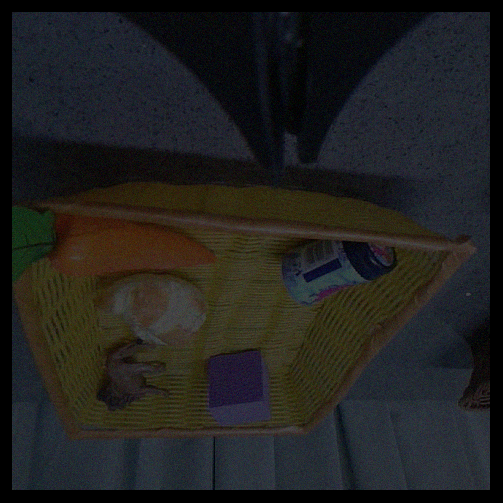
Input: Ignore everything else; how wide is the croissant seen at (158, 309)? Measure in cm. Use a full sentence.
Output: A grasp on the croissant seen at (158, 309) requires a jaw opening of about 7.6 centimetres.
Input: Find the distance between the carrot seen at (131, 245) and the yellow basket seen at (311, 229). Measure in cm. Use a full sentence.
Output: The vector from the carrot seen at (131, 245) to the yellow basket seen at (311, 229) has a length of 11.7 centimetres.
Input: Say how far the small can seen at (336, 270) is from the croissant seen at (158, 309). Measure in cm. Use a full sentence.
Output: The vector from the small can seen at (336, 270) to the croissant seen at (158, 309) has a length of 14.9 centimetres.
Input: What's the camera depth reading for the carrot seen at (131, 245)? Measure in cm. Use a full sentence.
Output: As far as I can tell, the carrot seen at (131, 245) is 31.7 centimetres from the camera.
